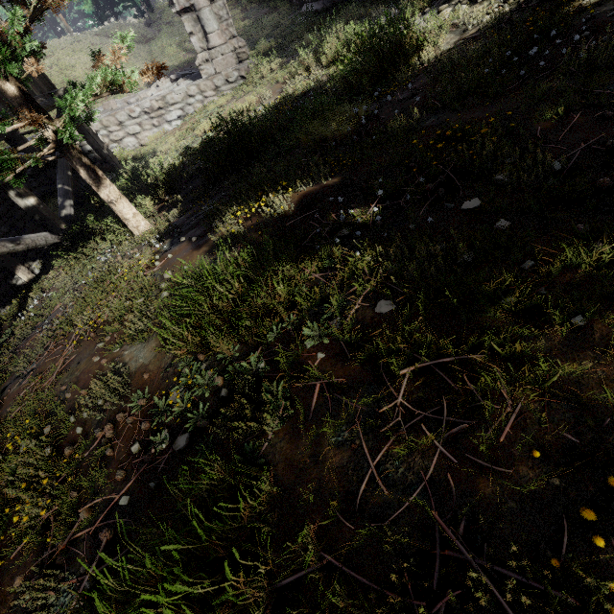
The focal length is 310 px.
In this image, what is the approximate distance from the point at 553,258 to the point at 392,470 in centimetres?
145

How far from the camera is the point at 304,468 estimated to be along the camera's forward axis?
164 centimetres

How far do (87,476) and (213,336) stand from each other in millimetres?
1533

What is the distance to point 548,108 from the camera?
8.41 feet

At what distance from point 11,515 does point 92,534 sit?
1224 mm

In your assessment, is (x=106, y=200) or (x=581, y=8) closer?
(x=581, y=8)

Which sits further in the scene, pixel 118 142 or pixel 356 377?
pixel 118 142

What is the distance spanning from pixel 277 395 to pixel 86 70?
25.5 m

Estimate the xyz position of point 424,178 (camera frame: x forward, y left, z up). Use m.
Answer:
(2.68, -1.03, 1.12)

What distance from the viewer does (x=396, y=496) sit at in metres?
1.37

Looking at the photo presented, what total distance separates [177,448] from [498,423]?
201 centimetres

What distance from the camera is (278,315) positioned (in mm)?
2439

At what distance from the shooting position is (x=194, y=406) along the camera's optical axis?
2430 millimetres

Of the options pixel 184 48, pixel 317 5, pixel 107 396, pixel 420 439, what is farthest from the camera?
pixel 184 48

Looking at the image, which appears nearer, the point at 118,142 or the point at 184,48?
the point at 118,142

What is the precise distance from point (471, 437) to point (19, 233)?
12516mm

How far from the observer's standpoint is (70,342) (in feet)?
13.1

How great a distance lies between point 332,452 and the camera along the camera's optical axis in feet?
5.33

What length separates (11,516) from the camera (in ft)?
8.59

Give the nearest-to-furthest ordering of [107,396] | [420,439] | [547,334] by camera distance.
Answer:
1. [420,439]
2. [547,334]
3. [107,396]

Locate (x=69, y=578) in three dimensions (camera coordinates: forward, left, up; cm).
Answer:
(190, 147, -167)

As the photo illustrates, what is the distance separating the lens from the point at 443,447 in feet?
4.56

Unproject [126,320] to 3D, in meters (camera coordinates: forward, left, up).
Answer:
(3.76, 2.22, -0.17)
